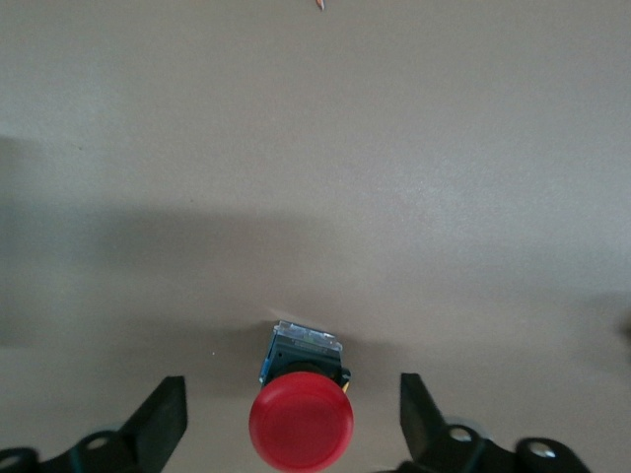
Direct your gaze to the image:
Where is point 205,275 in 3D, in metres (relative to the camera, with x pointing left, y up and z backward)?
(0.061, -0.019, -0.206)

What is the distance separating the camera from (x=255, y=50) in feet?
0.651

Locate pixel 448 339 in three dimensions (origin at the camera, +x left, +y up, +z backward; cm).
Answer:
(-7.4, -5.6, -21.6)

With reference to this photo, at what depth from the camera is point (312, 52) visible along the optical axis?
0.200 m

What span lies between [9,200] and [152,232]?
0.074 m

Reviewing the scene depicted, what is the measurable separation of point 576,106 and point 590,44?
3.4 centimetres

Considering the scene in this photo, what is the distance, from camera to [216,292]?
20.7cm

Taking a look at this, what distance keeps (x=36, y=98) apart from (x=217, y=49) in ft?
0.313

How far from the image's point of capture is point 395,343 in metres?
0.215

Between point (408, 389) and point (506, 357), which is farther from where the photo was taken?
point (506, 357)

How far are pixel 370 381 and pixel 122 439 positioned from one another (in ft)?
0.457

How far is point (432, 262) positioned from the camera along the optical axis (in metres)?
0.213

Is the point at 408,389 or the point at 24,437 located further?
the point at 24,437

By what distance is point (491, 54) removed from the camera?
205 mm

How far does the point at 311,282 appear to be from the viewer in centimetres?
21.0

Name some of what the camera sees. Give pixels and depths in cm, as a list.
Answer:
- red button (301,422): 13.5 cm

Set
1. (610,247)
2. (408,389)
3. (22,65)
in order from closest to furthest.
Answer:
(408,389)
(22,65)
(610,247)

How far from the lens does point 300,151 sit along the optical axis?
0.204m
